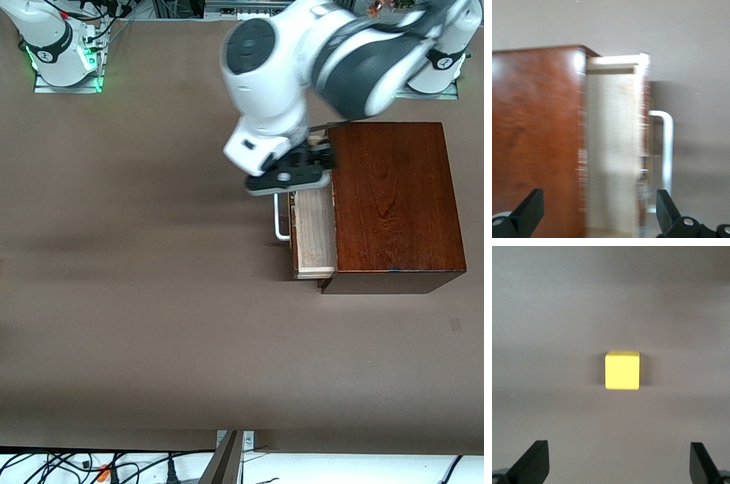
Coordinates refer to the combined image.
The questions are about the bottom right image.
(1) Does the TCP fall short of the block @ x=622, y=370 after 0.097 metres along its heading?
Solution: yes
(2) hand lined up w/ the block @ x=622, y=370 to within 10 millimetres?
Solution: no
